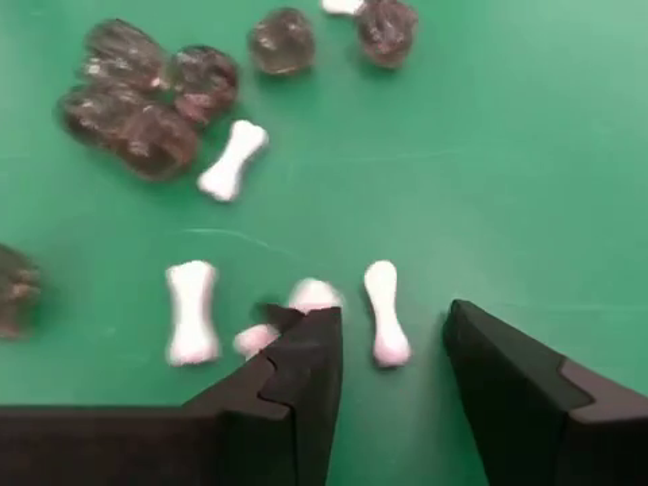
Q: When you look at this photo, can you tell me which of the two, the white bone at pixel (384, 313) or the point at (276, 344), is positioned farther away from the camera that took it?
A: The white bone at pixel (384, 313)
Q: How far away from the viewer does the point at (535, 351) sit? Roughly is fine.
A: 3 inches
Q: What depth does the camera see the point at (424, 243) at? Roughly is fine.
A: 5 inches
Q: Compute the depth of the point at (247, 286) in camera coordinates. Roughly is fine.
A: 5 inches
